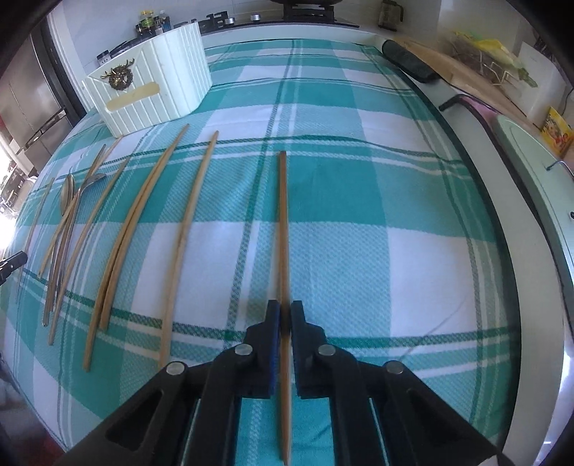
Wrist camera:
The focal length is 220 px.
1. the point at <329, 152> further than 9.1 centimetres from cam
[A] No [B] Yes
[B] Yes
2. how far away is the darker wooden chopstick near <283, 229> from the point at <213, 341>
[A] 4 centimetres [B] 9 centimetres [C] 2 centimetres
[B] 9 centimetres
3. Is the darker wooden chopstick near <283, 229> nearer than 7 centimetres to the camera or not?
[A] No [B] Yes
[A] No
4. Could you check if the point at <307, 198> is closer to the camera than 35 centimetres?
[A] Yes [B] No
[A] Yes
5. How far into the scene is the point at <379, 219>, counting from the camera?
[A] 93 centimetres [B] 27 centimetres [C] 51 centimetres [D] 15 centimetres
[D] 15 centimetres
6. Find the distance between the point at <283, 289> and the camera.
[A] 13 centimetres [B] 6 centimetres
[A] 13 centimetres
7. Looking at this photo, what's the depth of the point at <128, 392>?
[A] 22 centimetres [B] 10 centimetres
[B] 10 centimetres
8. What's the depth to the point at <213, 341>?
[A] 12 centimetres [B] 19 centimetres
[A] 12 centimetres
